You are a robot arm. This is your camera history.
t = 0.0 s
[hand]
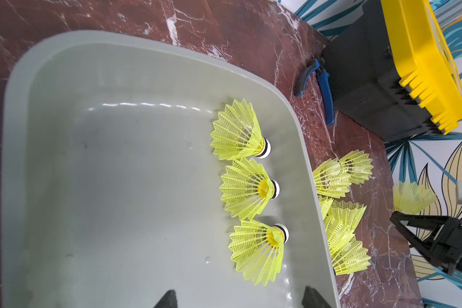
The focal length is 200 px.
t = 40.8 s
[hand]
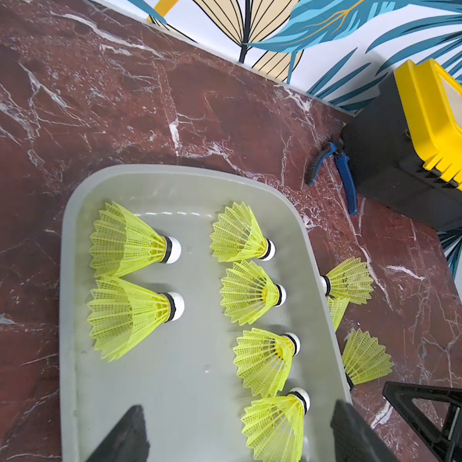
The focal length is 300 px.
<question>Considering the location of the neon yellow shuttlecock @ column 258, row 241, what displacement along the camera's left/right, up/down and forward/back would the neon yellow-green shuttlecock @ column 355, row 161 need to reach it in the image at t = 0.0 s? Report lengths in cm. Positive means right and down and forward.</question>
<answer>[-19.7, 10.1, -14.6]</answer>
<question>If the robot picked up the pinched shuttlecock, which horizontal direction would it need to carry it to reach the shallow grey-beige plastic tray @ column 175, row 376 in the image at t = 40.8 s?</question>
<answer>left</answer>
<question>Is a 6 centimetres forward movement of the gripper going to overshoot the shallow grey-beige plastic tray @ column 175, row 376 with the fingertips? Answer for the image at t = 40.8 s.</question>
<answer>No.</answer>
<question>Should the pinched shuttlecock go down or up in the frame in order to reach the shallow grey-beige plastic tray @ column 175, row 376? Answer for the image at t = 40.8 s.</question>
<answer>down</answer>
